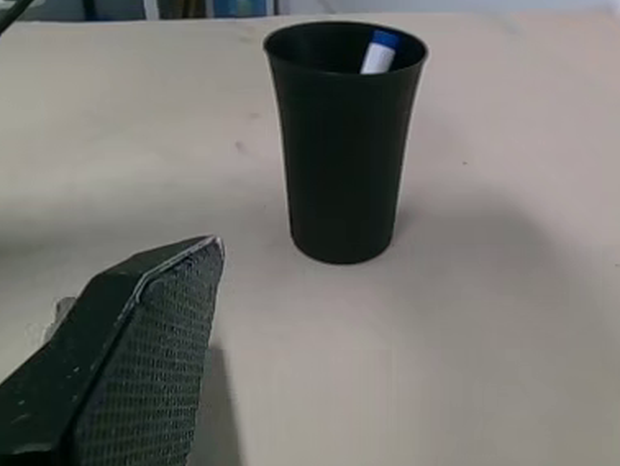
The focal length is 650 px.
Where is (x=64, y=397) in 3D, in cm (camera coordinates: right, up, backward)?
(-2.3, -1.5, -6.3)

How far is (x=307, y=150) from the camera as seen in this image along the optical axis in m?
0.328

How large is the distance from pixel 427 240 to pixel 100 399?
328 mm

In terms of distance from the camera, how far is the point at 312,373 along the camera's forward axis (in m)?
0.293

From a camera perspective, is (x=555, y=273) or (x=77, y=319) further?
(x=555, y=273)

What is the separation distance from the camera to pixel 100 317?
0.073m

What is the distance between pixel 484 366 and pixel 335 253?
10.5 cm

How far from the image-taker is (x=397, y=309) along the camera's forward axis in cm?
32.9

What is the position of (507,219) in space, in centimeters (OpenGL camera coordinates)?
(12.4, 0.9, -39.8)

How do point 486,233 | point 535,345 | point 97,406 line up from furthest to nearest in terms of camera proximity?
point 486,233 > point 535,345 > point 97,406

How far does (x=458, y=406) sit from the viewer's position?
27.5 cm

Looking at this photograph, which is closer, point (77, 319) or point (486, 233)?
point (77, 319)

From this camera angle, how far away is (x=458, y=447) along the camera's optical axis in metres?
0.258

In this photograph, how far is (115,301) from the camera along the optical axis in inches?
2.94

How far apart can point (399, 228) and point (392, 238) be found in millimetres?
12

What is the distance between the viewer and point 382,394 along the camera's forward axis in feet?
0.926

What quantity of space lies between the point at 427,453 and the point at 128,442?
20.7cm

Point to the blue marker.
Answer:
[381, 50]
